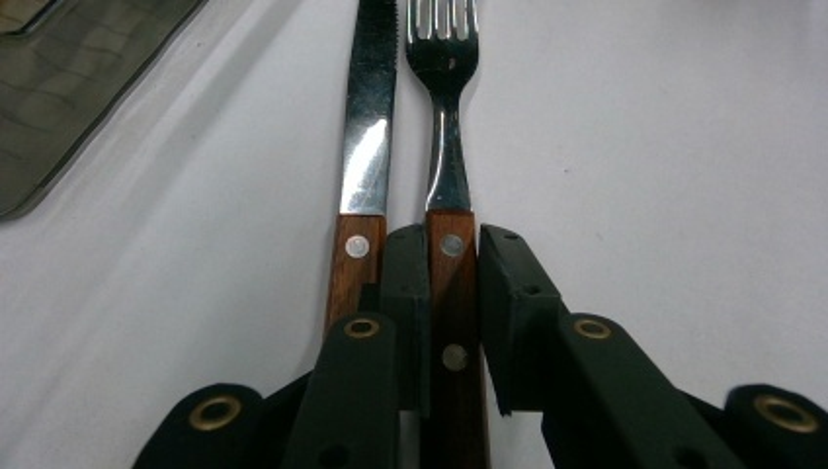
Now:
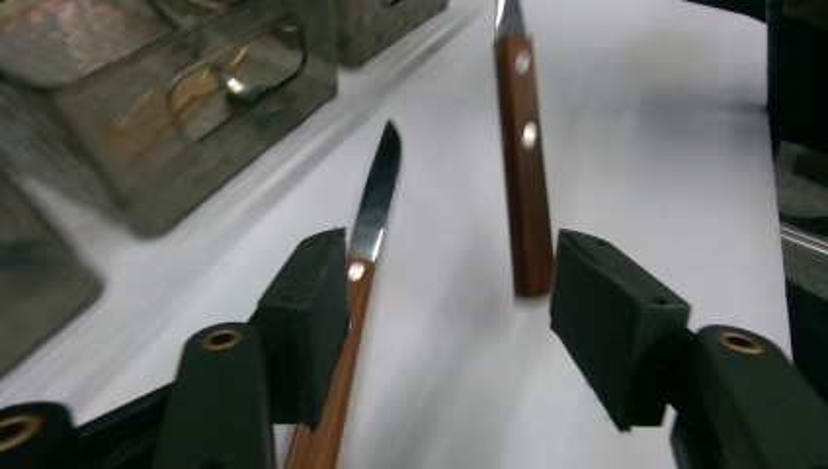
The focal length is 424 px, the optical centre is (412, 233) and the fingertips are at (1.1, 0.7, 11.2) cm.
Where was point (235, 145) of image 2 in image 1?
[110, 37]
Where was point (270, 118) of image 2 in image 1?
out of view
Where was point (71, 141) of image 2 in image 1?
out of view
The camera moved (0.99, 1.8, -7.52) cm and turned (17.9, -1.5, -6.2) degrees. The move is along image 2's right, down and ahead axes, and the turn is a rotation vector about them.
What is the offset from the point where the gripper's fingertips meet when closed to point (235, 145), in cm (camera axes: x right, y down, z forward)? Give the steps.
Same point in image 1: (110, 37)
Lens distortion: small
With the camera's turn undone = (110, 37) rotated by (-17.9, 1.5, 6.2) degrees = (167, 157)
Disparity in x = 167 − 235 = -68 px
Pixels from centre = 167 − 412 = -245 px
Depth = (focal length × move right − pixels from centre × move ahead) / disparity = (424 × 0.99 − (-245) × (-7.52)) / (-68) = (419.76 − 1842.4) / (-68) = -1422.64 / (-68) = 20.9 cm
Right of the camera = (x − centre x) × depth / focal length = (235 − 412) × 20.9 / 424 = -8.7 cm
Down from the camera = (y − centre y) × depth / focal length = (145 − 233) × 20.9 / 424 = -4.3 cm
From the fingertips = (right, down, depth) − fingertips = (-8.7, -4.3, 20.9) − (1.1, 0.7, 11.2) = (-9.8, -5.0, 9.7) cm
If I closed now, would that point be between the fingertips? no
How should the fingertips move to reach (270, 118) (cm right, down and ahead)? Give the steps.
Same point in image 1: out of view, so can't triangulate
Estimated depth ≈ 22.3 cm
Right of the camera = (x − centre x) × depth / focal length = (270 − 412) × 22.3 / 424 = -7.5 cm
Down from the camera = (y − centre y) × depth / focal length = (118 − 233) × 22.3 / 424 = -6.0 cm
From the fingertips = (right, down, depth) − fingertips = (-7.5, -6.0, 22.3) − (1.1, 0.7, 11.2) = (-8.6, -6.7, 11.1) cm
If I closed now, would that point be between the fingertips? no
